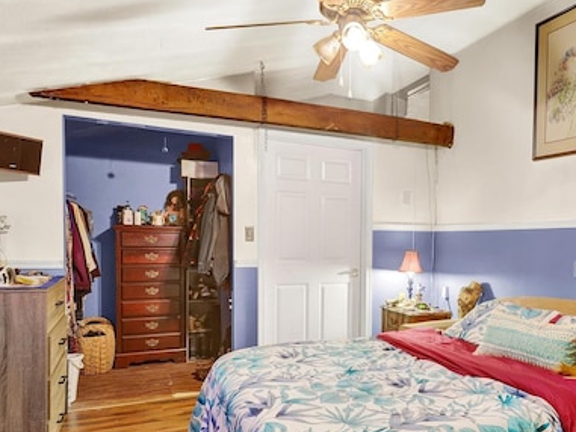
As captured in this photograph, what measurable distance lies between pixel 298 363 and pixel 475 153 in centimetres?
260

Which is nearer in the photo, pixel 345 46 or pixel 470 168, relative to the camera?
pixel 345 46

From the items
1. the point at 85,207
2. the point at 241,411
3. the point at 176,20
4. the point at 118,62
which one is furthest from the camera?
the point at 85,207

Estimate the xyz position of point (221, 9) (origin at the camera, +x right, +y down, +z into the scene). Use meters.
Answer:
(-0.33, -1.10, 2.57)

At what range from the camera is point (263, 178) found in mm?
4054

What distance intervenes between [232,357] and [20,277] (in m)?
1.44

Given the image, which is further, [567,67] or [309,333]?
[309,333]

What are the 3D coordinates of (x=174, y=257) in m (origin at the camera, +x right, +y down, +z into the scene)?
(-1.15, 0.45, 4.98)

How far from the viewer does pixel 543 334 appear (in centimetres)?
209

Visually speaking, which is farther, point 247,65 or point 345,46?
point 247,65

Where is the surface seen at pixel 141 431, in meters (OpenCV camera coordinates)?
(-0.93, 1.41, 3.04)

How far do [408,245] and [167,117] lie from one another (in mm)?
2423

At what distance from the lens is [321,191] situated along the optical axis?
169 inches

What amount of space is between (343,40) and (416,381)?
168 cm

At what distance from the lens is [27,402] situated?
262 centimetres

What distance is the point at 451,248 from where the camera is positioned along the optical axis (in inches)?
157

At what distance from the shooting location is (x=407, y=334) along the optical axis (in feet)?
8.88

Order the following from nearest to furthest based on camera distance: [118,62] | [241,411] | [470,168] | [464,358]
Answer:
[241,411]
[464,358]
[118,62]
[470,168]

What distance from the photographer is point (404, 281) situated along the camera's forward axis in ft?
14.0

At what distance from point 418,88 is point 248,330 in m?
2.89

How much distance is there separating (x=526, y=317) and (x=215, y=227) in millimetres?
2929

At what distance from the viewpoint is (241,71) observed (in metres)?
3.99

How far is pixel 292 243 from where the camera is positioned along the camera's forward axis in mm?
4183
